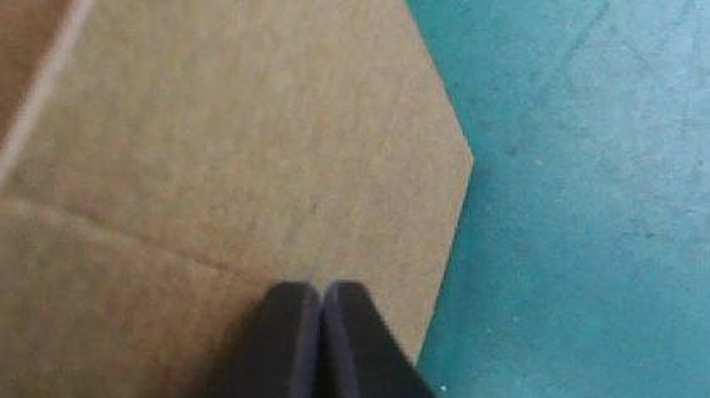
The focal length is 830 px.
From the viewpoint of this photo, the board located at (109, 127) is 8cm away.
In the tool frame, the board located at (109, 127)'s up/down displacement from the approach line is 4cm up.
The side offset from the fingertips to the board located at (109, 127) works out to 2cm to the left.
